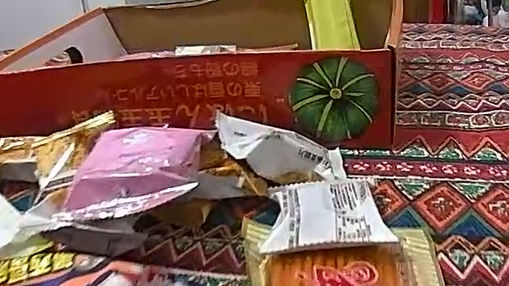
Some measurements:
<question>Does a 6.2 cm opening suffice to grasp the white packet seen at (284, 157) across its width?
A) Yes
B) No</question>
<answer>A</answer>
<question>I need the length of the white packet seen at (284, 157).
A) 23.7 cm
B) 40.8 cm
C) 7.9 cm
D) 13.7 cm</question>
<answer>C</answer>
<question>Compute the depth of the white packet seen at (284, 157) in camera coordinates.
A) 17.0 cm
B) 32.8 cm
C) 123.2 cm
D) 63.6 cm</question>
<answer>B</answer>
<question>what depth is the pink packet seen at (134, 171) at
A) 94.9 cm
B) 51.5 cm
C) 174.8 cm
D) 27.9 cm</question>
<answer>D</answer>
